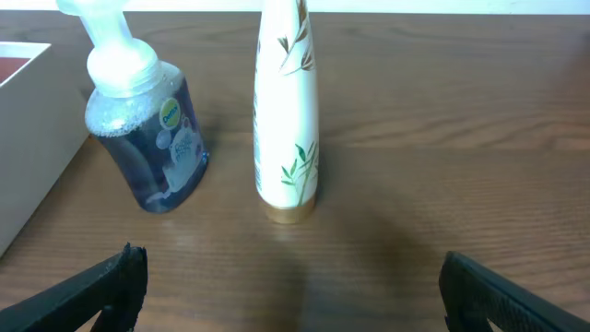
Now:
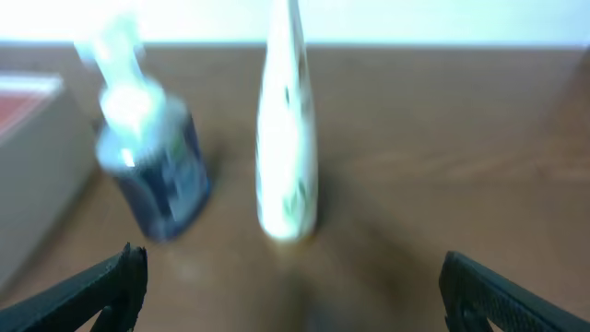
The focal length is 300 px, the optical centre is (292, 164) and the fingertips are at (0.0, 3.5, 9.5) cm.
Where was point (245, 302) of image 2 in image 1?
[243, 274]
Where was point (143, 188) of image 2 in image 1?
[136, 156]
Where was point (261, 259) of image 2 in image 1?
[259, 232]
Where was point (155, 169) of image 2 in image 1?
[148, 136]
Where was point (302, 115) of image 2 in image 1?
[303, 72]
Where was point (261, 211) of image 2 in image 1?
[259, 179]
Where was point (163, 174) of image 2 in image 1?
[157, 142]
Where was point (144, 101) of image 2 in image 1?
[133, 62]
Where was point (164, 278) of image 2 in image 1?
[161, 249]
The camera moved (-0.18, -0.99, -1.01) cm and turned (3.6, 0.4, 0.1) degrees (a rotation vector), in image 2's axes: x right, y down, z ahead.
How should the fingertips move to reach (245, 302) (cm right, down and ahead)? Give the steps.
Match in image 1: (243, 274)
Lens distortion: small
Without the rotation = (243, 274) rotated by (-3.6, -0.4, -0.1) degrees = (240, 296)
Disparity in y = 296 − 302 = -6 px, too small to triangulate
Estimated depth ≈ 22.4 cm
Right of the camera = (x − centre x) × depth ÷ focal length = (245 − 292) × 22.4 ÷ 300 = -3.5 cm
Down from the camera = (y − centre y) × depth ÷ focal length = (302 − 164) × 22.4 ÷ 300 = 10.3 cm
From the fingertips = (right, down, depth) − fingertips = (-3.5, 10.3, 22.4) − (0.0, 3.5, 9.5) = (-3.5, 6.8, 12.9) cm
Between the fingers? no
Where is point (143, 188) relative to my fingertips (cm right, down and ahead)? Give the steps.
Match in image 1: (136, 156)
Lens distortion: small
Without the rotation = (136, 156) rotated by (-3.6, -0.4, -0.1) degrees = (133, 175)
Disparity in y = 175 − 188 = -13 px
Pixels from centre = 175 − 164 = 11 px
Depth = (focal length × move down − pixels from centre × move ahead) ÷ disparity = (300 × (-0.99) − 11 × (-1.01)) ÷ (-13) = (-297 − (-11.11)) ÷ (-13) = -285.89 ÷ (-13) = 22.0 cm
Right of the camera = (x − centre x) × depth ÷ focal length = (143 − 292) × 22.0 ÷ 300 = -10.9 cm
Down from the camera = (y − centre y) × depth ÷ focal length = (188 − 164) × 22.0 ÷ 300 = 1.8 cm
From the fingertips = (right, down, depth) − fingertips = (-10.9, 1.8, 22.0) − (0.0, 3.5, 9.5) = (-10.9, -1.7, 12.5) cm
Between the fingers? no
